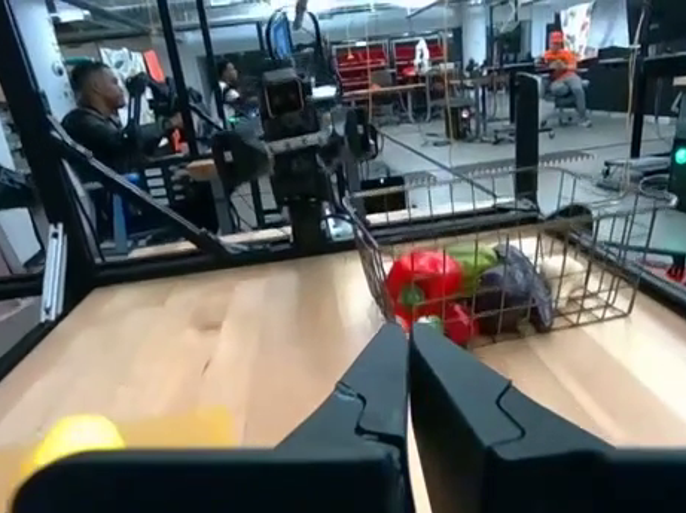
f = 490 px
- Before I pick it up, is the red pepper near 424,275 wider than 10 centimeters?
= no
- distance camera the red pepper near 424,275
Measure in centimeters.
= 48.9
